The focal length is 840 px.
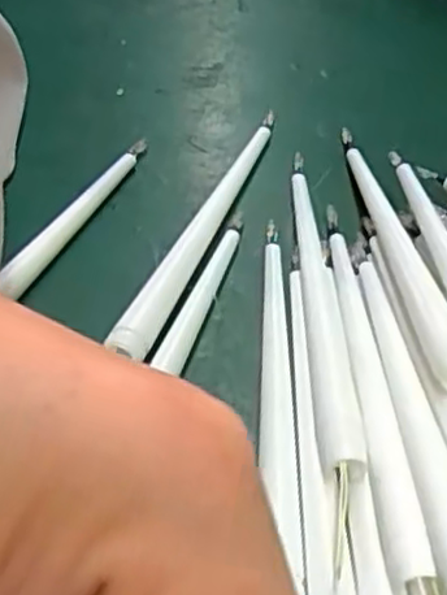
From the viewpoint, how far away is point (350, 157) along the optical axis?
29.5 cm

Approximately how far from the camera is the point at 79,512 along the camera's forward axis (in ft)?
0.355

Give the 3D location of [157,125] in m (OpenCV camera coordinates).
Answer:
(-0.024, -0.064, 0.307)

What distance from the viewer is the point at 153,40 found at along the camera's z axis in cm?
33.7

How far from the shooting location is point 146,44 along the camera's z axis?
1.099 feet

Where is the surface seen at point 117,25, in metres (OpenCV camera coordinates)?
(-0.045, -0.115, 0.344)

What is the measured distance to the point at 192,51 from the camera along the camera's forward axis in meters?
0.335

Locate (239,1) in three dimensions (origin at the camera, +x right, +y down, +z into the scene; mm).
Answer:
(7, -133, 361)

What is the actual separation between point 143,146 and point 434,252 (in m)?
0.111

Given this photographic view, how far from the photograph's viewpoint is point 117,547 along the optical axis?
0.106 metres

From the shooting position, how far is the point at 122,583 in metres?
0.106

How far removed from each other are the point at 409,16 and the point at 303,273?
0.566ft

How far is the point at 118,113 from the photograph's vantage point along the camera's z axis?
12.29 inches

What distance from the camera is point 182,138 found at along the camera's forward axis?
30.2cm
